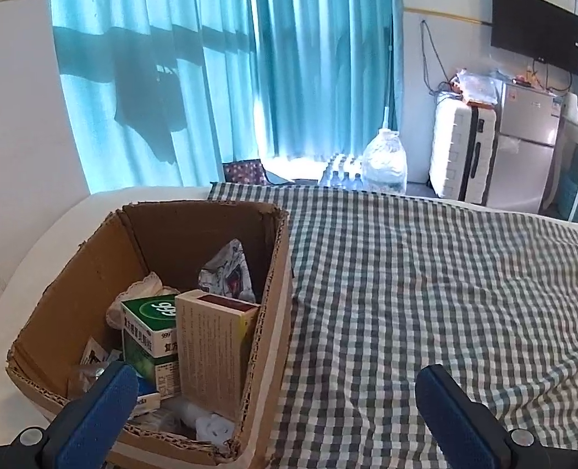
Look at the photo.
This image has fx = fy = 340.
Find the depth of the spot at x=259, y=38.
It's about 191.1 centimetres away.
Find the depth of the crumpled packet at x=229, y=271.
It's about 33.4 centimetres away.
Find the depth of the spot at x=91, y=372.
It's about 27.9 centimetres away.
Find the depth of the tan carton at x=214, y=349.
It's about 25.9 centimetres away.
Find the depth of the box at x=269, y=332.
It's about 25.8 centimetres away.
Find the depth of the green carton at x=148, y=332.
It's about 27.8 centimetres away.
